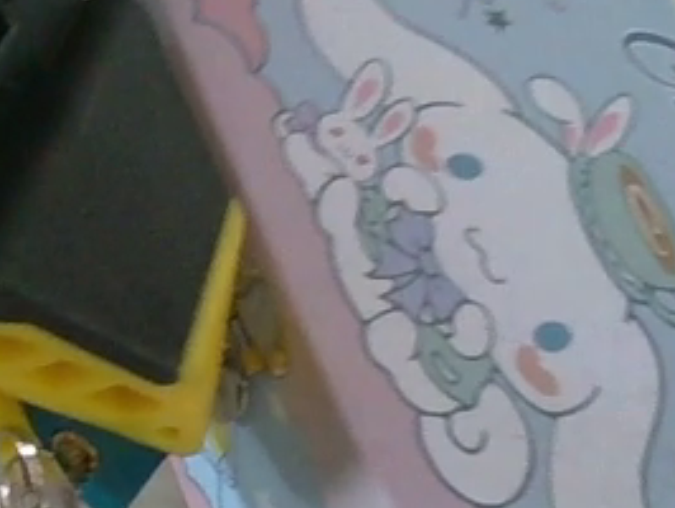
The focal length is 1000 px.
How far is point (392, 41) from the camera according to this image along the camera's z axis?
0.20 metres

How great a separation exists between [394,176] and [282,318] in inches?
1.41

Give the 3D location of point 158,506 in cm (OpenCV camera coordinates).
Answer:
(-3.8, 5.4, 20.9)

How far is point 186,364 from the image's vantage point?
5.21 inches

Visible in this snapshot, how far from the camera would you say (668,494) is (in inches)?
6.85

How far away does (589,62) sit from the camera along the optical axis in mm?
219

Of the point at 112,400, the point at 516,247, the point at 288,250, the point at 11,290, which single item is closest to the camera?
the point at 11,290

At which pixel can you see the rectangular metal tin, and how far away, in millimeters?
(582, 311), 185 millimeters

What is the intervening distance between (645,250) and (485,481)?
65mm

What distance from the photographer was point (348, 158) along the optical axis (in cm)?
17.7

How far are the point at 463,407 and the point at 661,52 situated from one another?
10.9 centimetres

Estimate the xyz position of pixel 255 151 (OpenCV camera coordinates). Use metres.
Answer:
(-0.014, -0.017, 0.168)

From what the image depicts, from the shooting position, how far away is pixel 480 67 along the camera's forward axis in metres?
0.20

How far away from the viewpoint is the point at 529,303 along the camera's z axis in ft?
0.59

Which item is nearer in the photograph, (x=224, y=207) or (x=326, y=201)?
(x=224, y=207)

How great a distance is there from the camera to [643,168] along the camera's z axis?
0.21 meters

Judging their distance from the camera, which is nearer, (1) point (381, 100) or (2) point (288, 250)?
(2) point (288, 250)

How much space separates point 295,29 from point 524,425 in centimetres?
8.1
